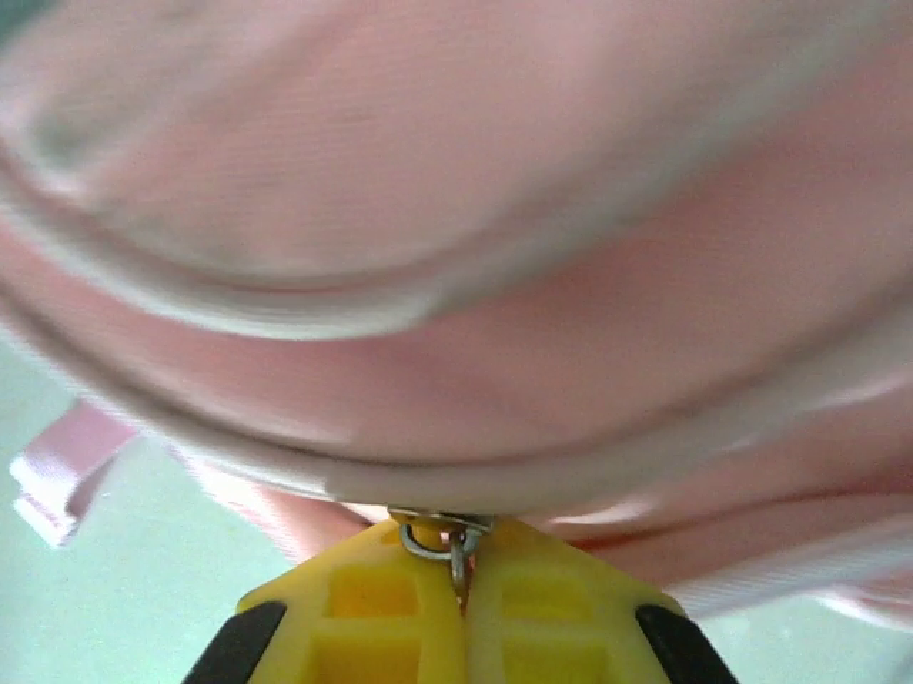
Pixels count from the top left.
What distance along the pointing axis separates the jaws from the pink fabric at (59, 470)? about 96 mm
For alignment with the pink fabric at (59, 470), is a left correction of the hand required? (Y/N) Y
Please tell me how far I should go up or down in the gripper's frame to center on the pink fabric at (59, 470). 67 mm down
